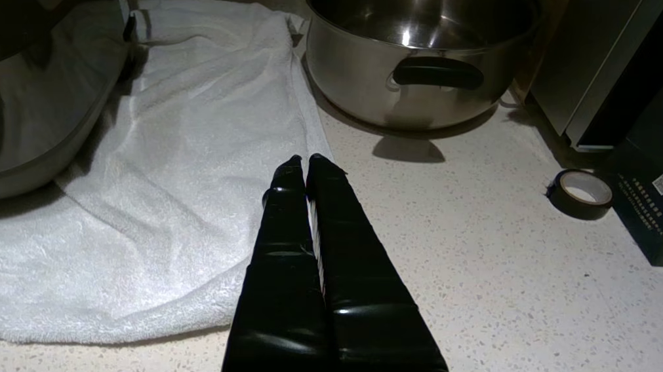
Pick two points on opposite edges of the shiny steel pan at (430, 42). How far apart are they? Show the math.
True size ≈ 21.1 cm
Opposite edges: (306, 42), (521, 42)
Size in the image = 521 − 306 = 215 px
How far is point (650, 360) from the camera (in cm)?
29.6
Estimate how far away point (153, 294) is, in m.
0.33
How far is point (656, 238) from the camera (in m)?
0.35
